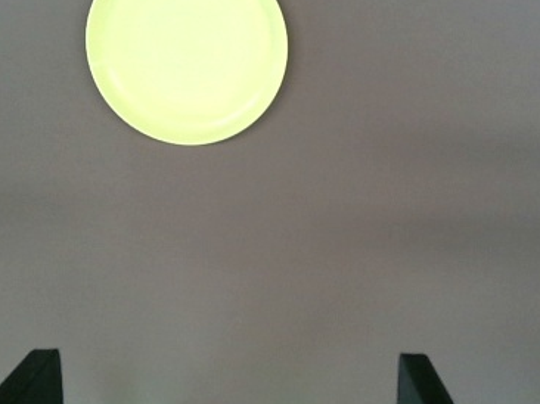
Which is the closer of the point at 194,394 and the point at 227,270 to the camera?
the point at 227,270

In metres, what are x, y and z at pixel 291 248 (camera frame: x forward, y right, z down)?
(0.610, 0.023, 0.048)

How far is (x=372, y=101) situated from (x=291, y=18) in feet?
0.37

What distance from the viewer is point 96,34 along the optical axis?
516 millimetres

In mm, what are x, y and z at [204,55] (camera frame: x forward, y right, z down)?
(531, -62, -139)

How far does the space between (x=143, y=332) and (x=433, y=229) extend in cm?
33.6

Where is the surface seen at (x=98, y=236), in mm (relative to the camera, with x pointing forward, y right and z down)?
(605, -181, 36)

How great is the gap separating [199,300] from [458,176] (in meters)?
0.30

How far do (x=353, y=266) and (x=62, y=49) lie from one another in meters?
0.37

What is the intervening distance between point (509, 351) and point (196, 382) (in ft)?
1.18

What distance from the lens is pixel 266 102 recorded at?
0.54 m

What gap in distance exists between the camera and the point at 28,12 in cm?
52.0

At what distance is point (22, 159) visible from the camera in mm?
574

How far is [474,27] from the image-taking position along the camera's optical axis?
1.717ft

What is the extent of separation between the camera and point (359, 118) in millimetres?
557

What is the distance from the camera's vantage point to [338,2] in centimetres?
51.6

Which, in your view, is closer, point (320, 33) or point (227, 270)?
point (320, 33)

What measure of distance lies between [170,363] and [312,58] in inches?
14.88

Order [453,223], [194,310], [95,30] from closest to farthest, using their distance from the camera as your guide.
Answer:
[95,30] < [453,223] < [194,310]

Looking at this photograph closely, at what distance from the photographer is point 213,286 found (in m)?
0.63

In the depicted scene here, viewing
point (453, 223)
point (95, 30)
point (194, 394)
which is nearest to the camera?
point (95, 30)

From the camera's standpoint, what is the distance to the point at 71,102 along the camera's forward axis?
552 mm

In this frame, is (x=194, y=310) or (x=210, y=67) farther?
(x=194, y=310)
